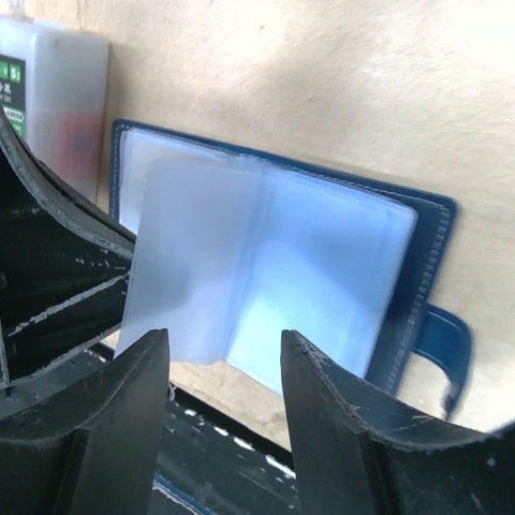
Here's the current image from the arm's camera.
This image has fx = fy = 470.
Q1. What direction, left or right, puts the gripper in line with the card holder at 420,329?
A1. Confirmed: right.

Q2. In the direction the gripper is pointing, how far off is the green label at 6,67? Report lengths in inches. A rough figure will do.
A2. Approximately 5 inches.

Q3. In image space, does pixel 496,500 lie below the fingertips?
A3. Yes.

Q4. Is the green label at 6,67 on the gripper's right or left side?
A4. Left.

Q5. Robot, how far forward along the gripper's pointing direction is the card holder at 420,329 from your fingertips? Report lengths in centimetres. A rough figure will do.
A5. Roughly 2 centimetres.

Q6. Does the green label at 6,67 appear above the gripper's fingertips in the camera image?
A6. Yes.

